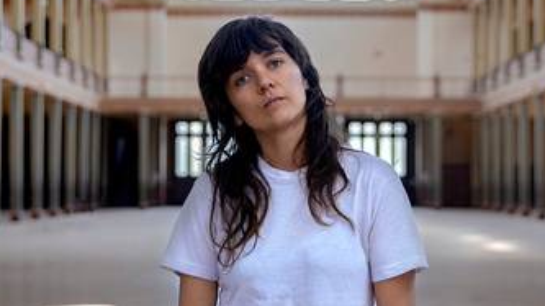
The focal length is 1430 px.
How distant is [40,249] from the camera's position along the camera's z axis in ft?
80.0

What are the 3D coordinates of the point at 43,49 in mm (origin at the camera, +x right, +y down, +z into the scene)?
(-6767, -3045, 42078)

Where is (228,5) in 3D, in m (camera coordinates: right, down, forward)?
(-1.81, -6.01, 58.07)

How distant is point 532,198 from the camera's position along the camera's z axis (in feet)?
158

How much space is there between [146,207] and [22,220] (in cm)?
1405

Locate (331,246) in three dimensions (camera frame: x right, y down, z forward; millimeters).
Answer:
(116, 183, 2810)

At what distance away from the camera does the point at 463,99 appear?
2136 inches

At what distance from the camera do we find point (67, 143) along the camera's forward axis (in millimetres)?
47655

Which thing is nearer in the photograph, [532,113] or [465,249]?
[465,249]

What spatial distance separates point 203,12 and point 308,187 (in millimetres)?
55636

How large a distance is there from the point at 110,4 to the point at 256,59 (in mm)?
54715

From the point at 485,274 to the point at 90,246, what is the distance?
367 inches

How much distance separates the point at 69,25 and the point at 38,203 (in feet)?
29.8

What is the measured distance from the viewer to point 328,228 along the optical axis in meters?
2.82

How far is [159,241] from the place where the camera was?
1102 inches

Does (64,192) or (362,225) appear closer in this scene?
(362,225)

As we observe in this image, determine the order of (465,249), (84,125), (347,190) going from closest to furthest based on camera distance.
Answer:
1. (347,190)
2. (465,249)
3. (84,125)

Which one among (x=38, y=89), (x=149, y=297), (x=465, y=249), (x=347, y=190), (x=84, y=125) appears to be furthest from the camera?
(x=84, y=125)

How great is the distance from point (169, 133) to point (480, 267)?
40108 millimetres

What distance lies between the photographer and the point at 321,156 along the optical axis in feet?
9.36

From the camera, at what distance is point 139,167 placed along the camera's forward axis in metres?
53.7

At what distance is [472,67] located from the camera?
5759 centimetres
